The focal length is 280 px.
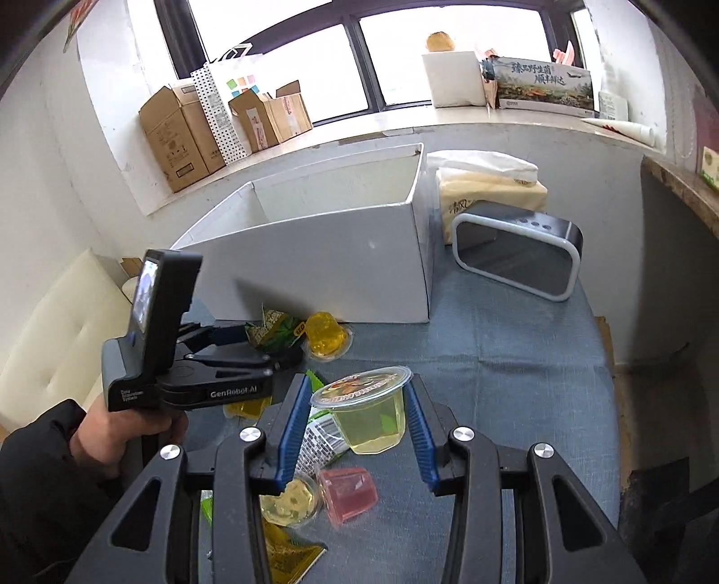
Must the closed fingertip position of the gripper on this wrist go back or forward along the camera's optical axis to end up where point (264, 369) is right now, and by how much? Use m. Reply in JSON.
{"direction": "forward", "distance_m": 0.066}

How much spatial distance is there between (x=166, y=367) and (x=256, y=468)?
0.405 feet

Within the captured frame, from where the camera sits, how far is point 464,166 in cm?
25.5

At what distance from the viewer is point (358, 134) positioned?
16.99 inches

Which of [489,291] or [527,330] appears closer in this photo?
[527,330]

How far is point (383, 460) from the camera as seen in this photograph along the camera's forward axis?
0.170m

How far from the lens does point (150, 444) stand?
153mm

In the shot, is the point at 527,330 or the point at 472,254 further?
the point at 472,254

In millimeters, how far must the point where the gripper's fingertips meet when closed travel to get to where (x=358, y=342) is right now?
126

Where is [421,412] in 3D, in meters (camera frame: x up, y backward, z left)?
(-0.035, -0.088, -0.023)

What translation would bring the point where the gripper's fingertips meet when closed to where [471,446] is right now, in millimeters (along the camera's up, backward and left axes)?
(-3, 60, -33)

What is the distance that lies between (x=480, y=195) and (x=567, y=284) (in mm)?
136

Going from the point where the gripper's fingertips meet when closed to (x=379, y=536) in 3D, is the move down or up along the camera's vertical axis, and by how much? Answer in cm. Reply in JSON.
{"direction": "down", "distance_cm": 10.7}

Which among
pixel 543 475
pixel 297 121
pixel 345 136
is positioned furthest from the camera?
pixel 297 121

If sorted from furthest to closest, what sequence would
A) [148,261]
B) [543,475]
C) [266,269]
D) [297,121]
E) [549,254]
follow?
[297,121] → [266,269] → [549,254] → [148,261] → [543,475]

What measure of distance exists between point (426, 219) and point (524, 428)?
0.198 meters

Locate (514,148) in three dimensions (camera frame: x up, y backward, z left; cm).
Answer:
(27.1, -34.6, -26.7)

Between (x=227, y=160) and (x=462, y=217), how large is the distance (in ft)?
2.844

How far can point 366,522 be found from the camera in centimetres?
14.0

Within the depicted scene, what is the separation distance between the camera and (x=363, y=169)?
1.131 feet

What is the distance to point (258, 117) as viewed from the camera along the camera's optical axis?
2.150 ft

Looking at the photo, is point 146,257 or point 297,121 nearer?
point 146,257

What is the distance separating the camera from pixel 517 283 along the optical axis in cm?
24.2

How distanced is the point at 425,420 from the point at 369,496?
0.324 feet

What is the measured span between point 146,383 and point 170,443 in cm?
7.5

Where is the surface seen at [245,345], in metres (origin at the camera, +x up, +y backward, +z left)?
(-0.039, -0.286, 0.121)

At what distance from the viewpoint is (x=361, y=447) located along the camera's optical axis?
0.369 ft
